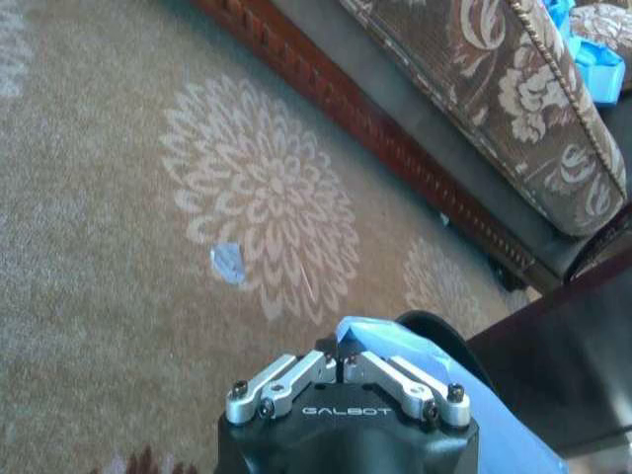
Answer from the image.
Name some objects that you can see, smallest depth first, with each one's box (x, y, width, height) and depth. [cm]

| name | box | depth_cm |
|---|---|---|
| blue plastic bag | [209, 243, 37, 42] | 50.4 |
| dark wooden table | [468, 250, 164, 205] | 59.2 |
| brown floral sofa | [197, 0, 435, 290] | 65.5 |
| blue plastic bag | [544, 0, 82, 106] | 87.6 |

